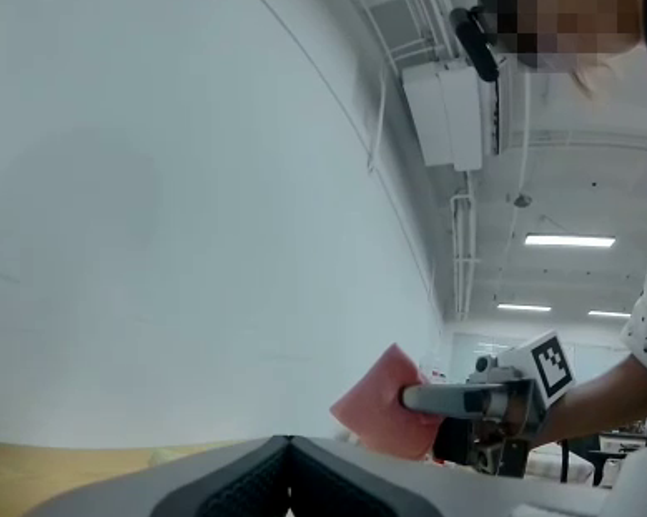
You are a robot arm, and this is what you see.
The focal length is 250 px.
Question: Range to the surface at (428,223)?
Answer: 322.1 centimeters.

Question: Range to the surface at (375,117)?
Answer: 165.5 centimeters.

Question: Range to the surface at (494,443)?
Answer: 19.0 centimeters.

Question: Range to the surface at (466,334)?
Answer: 499.0 centimeters.

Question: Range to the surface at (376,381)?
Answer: 22.7 centimeters.

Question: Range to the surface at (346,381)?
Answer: 105.2 centimeters.

